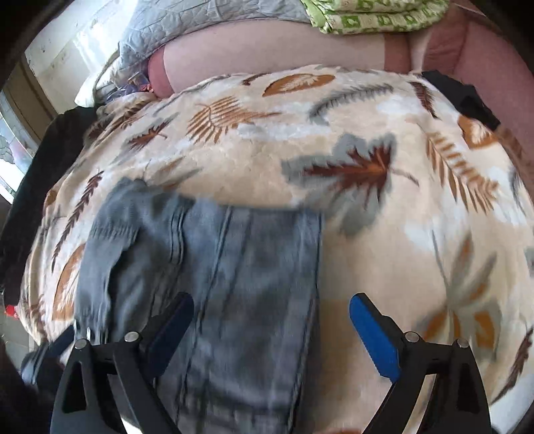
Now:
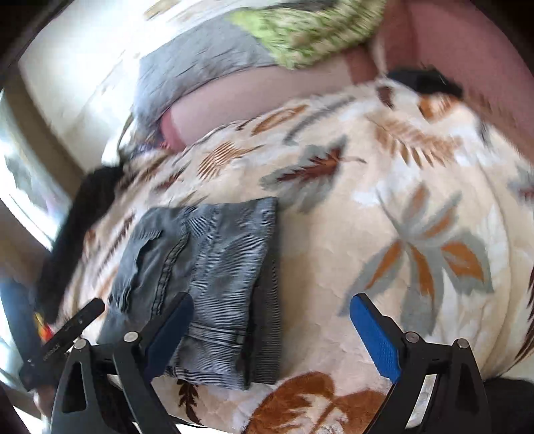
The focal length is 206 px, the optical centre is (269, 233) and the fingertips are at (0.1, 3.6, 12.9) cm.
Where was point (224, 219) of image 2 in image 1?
[247, 243]
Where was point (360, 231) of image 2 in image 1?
[412, 284]
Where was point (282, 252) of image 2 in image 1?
[319, 293]
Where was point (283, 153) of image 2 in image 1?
[311, 133]
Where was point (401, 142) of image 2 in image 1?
[449, 167]
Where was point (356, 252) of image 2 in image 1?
[407, 311]
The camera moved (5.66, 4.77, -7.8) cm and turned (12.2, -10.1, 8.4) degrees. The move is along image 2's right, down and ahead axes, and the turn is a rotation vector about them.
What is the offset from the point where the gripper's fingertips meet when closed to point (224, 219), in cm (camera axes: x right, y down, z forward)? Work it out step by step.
Same point in image 1: (247, 243)
Lens distortion: small
With the camera's turn undone = (247, 243) rotated by (-12.2, 10.1, -8.4) degrees = (288, 289)
Shift in y = 289 - 219 = 70 px
Pixels from centre = 289 - 233 = 56 px
Depth = (focal length · move down - pixels from centre · move ahead) / shift = (206 · 4.77 - 56 · (-7.8)) / 70 = (982.62 - (-436.8)) / 70 = 1419.42 / 70 = 20.3 cm
Right of the camera = (x - centre x) · depth / focal length = (224 - 269) · 20.3 / 206 = -4.4 cm
Down from the camera = (y - centre y) · depth / focal length = (219 - 233) · 20.3 / 206 = -1.4 cm
Offset = (right, down, depth) - fingertips = (-4.4, -1.4, 20.3) - (0.1, 3.6, 12.9) = (-4.5, -5.0, 7.4) cm
Between the fingers? no
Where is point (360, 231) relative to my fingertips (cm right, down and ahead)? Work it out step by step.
Same point in image 1: (412, 284)
Lens distortion: too large to triangulate
Depth ≈ 18.1 cm
Right of the camera ≈ 8.7 cm
Down from the camera ≈ -0.2 cm
Offset = (right, down, depth) - fingertips = (8.7, -0.2, 18.1) - (0.1, 3.6, 12.9) = (8.6, -3.8, 5.2) cm
Between the fingers? no
